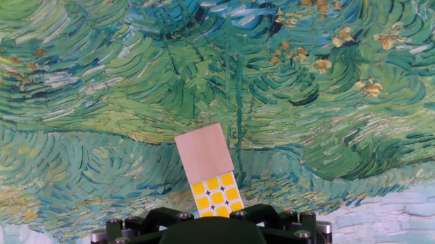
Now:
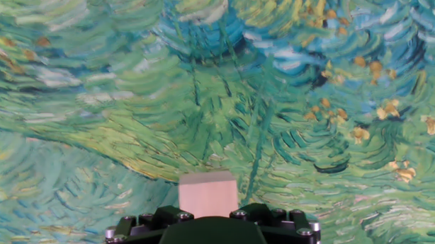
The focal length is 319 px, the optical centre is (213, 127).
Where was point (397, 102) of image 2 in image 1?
[348, 29]
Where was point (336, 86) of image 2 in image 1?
[291, 28]
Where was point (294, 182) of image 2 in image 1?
[275, 119]
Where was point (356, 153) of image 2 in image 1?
[323, 82]
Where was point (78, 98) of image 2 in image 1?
[80, 92]
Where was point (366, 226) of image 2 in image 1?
[349, 142]
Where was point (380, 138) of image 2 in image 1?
[341, 63]
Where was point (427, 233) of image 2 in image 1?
[406, 137]
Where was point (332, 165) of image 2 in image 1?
[305, 97]
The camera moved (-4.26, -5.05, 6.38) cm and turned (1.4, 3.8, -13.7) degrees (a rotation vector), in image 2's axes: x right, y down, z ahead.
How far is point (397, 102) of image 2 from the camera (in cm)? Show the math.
In image 1: (348, 29)
Lens distortion: small
Without the rotation = (348, 29) rotated by (-1.4, -3.8, 13.7) degrees = (341, 71)
Shift in x = 341 - 397 = -56 px
Pixels from centre = 341 - 213 = 128 px
Depth = (focal length * move right - pixels from centre * move ahead) / shift = (319 * (-4.26) - 128 * 6.38) / (-56) = (-1358.94 - 816.64) / (-56) = -2175.58 / (-56) = 38.8 cm
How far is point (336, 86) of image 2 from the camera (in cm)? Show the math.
In image 1: (291, 28)
Lens distortion: small
Without the rotation = (291, 28) rotated by (-1.4, -3.8, 13.7) degrees = (288, 56)
Shift in x = 288 - 336 = -48 px
Pixels from centre = 288 - 213 = 75 px
Depth = (focal length * move right - pixels from centre * move ahead) / shift = (319 * (-4.26) - 75 * 6.38) / (-48) = (-1358.94 - 478.5) / (-48) = -1837.44 / (-48) = 38.3 cm
